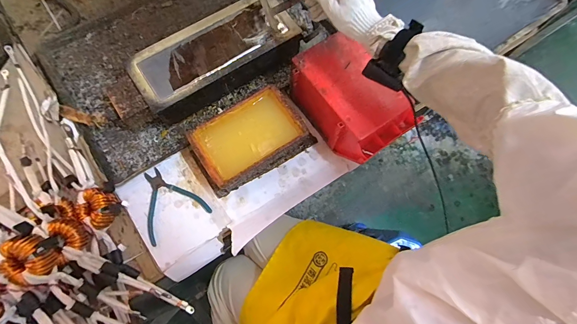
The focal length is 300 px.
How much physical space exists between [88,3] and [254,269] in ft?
2.566

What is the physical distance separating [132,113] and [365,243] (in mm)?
528

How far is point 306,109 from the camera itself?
2.077ft

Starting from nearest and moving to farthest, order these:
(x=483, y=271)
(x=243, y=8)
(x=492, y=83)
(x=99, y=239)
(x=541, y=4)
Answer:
(x=483, y=271) → (x=492, y=83) → (x=99, y=239) → (x=243, y=8) → (x=541, y=4)

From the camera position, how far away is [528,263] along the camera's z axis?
233mm

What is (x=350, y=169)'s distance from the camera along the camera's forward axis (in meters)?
0.608

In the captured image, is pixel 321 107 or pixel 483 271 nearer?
pixel 483 271

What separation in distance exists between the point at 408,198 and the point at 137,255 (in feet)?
4.135

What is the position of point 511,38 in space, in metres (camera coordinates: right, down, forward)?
(0.503, -0.279, 0.673)

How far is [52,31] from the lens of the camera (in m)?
0.730

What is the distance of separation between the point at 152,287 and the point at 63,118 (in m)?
0.393

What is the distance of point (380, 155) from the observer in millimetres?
1509

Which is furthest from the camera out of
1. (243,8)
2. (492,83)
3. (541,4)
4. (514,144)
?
(541,4)

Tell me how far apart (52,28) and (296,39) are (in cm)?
61.2

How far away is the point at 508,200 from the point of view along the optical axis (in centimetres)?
32.0

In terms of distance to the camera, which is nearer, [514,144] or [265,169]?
[514,144]

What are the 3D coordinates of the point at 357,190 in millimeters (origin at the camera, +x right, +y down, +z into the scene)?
(334, 141, 1452)

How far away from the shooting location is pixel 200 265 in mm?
587

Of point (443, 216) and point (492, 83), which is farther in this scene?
point (443, 216)

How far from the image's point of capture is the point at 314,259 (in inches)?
23.62

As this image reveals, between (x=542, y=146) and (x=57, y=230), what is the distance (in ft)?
2.267

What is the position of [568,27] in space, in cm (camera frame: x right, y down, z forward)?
(174.3, -84.2, 185.7)

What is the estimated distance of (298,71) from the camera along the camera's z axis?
1.849ft
